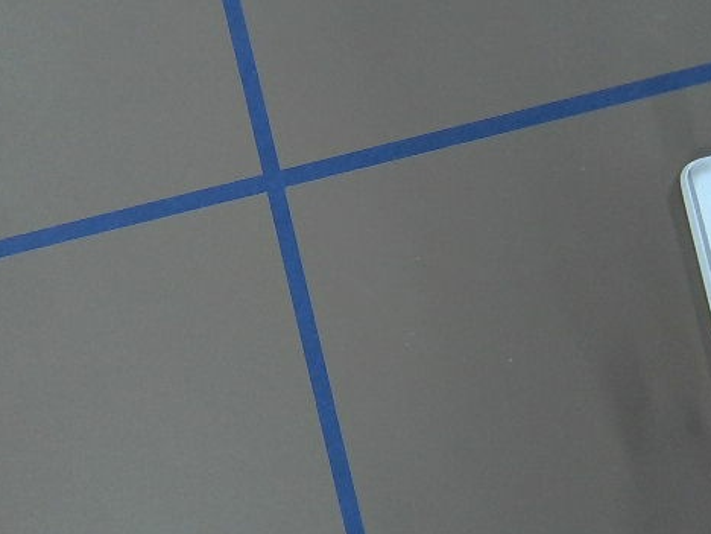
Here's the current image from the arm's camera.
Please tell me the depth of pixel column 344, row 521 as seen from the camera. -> 393 mm
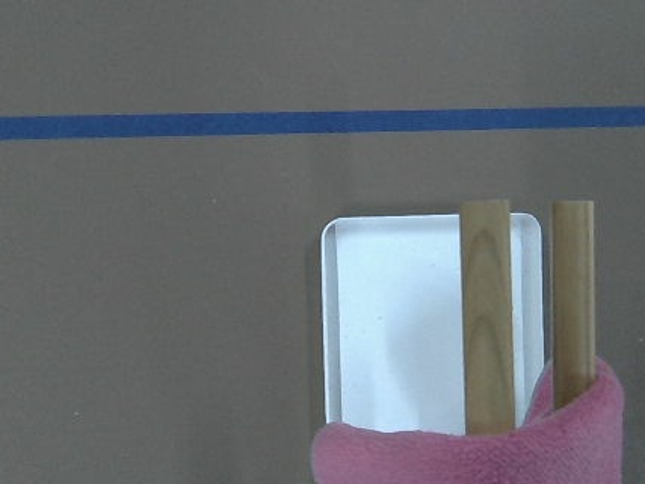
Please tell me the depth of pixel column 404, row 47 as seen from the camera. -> 335 mm
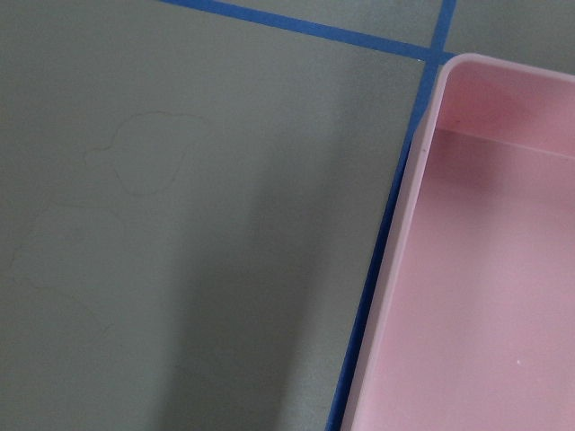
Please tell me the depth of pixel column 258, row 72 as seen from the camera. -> 328 mm
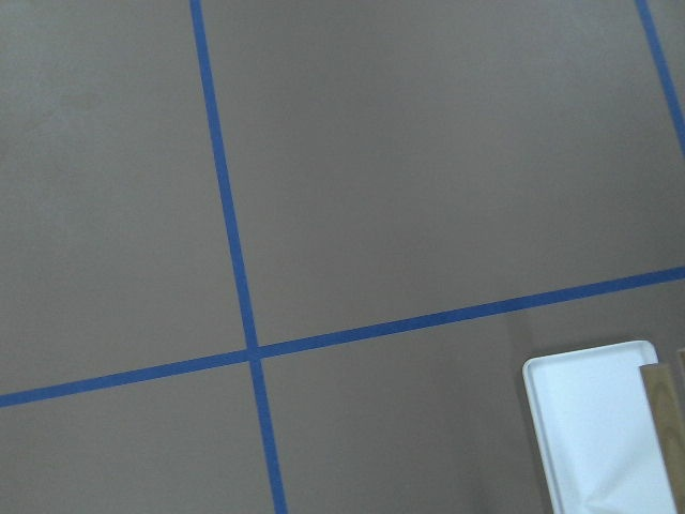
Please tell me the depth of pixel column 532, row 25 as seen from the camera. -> 454 mm
